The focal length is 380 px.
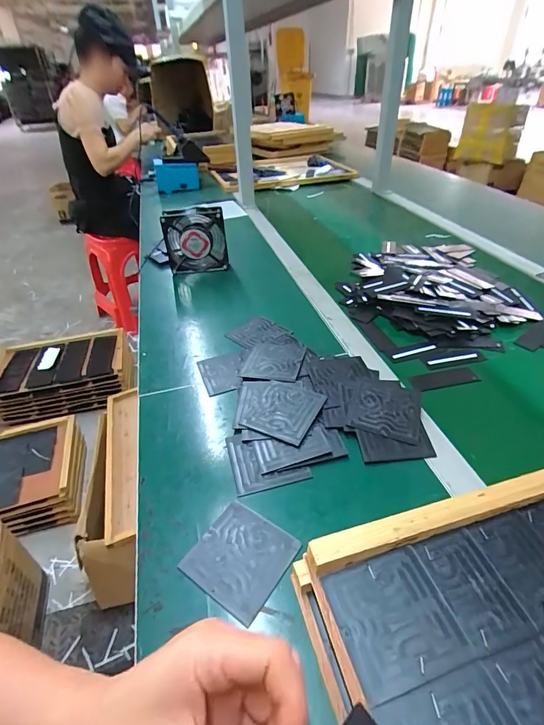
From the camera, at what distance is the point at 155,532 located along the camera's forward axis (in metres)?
0.360

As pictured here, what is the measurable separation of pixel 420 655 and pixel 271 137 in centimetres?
179.7

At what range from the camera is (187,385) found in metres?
0.524

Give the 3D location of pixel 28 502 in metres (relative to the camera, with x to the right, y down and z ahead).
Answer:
(-0.677, 0.389, 1.064)

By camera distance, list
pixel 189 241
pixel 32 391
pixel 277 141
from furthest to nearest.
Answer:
pixel 277 141 → pixel 32 391 → pixel 189 241

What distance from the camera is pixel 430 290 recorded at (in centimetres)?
68.7

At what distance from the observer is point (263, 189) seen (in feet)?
4.325

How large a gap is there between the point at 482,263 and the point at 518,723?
30.34 inches

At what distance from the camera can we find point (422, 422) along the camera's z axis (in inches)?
17.36

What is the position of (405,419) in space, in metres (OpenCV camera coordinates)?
(0.154, 0.067, 0.444)

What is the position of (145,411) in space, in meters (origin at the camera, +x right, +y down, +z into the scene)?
(-0.161, 0.063, 0.490)

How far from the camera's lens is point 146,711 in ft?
0.614

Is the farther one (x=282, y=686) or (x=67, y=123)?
(x=67, y=123)

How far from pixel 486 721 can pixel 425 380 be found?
0.357m

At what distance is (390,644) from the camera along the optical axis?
0.851 feet

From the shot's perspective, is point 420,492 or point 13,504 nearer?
point 420,492

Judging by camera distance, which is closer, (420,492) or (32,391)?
(420,492)

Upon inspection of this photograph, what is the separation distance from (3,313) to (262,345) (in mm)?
2059

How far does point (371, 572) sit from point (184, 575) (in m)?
0.157

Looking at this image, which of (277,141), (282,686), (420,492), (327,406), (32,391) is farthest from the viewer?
(277,141)

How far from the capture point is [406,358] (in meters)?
0.562

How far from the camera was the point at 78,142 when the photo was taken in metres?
1.512

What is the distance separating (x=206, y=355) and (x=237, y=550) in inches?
11.88
